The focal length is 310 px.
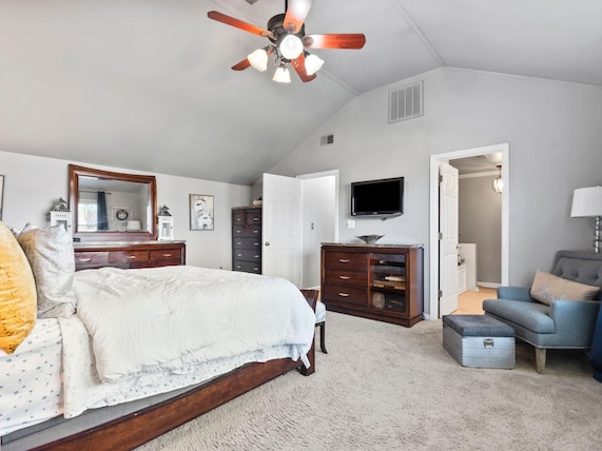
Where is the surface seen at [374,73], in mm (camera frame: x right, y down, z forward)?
(977, -2033, 4153)

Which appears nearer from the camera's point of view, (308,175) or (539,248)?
(539,248)

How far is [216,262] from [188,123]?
256 cm

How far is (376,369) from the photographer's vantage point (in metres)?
2.54

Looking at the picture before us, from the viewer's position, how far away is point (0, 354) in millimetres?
1129

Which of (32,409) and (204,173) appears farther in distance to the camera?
(204,173)

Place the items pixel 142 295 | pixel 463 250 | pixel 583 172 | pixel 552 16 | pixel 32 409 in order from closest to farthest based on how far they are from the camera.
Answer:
pixel 32 409
pixel 142 295
pixel 552 16
pixel 583 172
pixel 463 250

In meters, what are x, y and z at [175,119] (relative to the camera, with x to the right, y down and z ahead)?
(-1.68, -1.41, 4.04)

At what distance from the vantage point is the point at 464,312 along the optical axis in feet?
14.3

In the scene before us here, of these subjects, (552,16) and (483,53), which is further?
(483,53)

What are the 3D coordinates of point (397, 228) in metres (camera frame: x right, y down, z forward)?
(1.35, 0.04, 4.36)

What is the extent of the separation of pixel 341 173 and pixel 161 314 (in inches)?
152

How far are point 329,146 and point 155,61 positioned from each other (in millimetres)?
2828

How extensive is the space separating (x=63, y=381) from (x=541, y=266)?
13.5ft

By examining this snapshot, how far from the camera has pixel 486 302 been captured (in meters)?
3.11

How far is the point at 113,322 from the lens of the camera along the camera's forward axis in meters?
1.39

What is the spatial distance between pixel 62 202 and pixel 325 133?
3.93 meters

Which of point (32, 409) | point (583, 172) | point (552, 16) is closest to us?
point (32, 409)

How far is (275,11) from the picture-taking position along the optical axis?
2.94 metres

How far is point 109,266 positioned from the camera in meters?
3.92

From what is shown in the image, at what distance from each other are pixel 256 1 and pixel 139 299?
268cm

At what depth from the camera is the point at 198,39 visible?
3.11 metres

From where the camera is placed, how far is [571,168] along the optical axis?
3.18 meters
